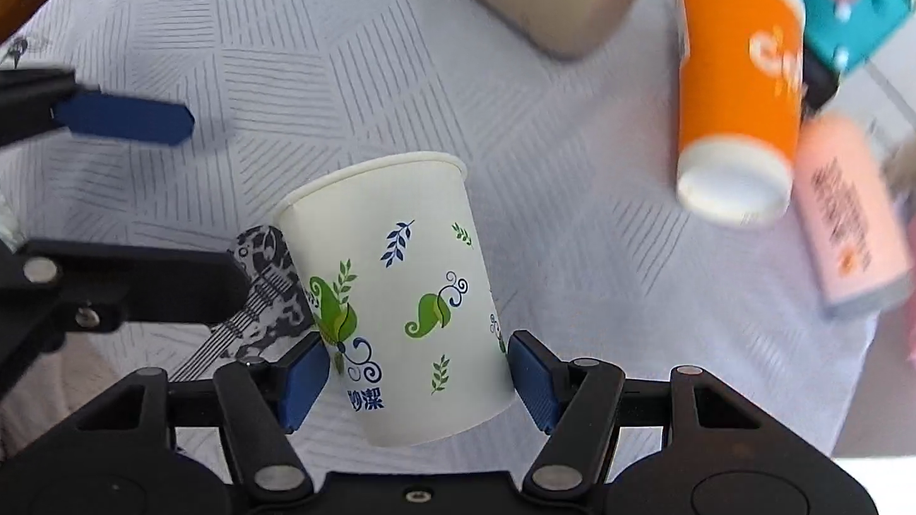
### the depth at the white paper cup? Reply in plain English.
Somewhere near 11.2 centimetres.

